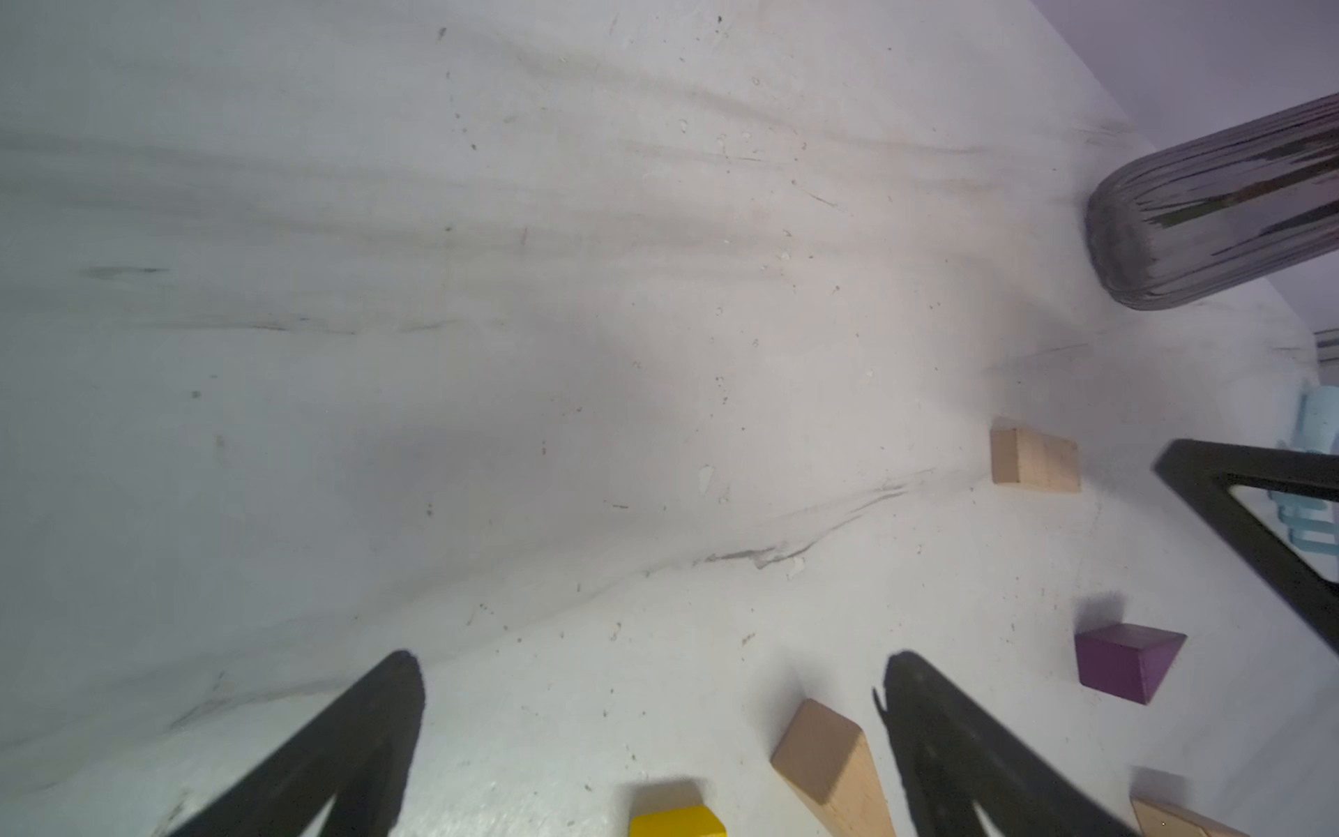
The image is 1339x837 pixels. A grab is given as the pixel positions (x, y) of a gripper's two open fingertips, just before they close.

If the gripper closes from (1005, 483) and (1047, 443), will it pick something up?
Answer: No

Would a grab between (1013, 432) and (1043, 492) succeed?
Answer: No

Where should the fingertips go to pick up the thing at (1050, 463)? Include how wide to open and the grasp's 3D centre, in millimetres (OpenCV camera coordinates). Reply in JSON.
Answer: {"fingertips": [[1024, 416], [1030, 510]], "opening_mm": 50, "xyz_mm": [208, 26, 265]}

